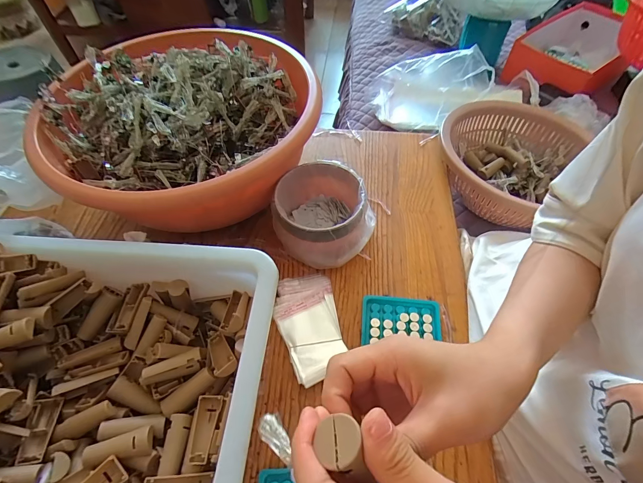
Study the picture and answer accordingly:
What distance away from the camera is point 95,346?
1.052 feet

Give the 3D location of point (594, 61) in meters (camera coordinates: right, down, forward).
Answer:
(0.675, -0.442, 0.775)

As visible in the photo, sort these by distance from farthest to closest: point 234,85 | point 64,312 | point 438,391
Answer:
1. point 234,85
2. point 64,312
3. point 438,391

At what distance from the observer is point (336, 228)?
1.240ft

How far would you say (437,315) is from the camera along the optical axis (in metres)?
0.395

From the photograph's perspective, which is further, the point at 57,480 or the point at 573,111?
the point at 573,111

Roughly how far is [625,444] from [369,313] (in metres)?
0.253

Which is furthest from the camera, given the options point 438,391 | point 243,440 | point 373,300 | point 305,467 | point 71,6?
point 71,6

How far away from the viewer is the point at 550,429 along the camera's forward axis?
0.759ft

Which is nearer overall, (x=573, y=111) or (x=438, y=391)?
(x=438, y=391)

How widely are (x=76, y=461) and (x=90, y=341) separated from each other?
105 millimetres

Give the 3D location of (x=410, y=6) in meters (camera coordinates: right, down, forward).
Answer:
(0.248, -0.649, 0.891)

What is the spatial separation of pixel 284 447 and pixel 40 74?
1.675 m

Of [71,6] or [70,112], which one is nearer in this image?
[70,112]

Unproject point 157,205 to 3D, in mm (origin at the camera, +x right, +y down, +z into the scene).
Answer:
(-172, -37, 347)

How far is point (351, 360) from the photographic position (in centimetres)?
17.9

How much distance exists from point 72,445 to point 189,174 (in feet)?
0.954

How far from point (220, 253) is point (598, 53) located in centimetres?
102.7

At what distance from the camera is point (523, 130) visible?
0.615m

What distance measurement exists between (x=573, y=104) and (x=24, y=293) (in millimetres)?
878

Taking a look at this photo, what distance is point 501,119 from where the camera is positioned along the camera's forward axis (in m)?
0.614

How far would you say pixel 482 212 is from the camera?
527 millimetres

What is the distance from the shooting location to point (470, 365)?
0.175 meters
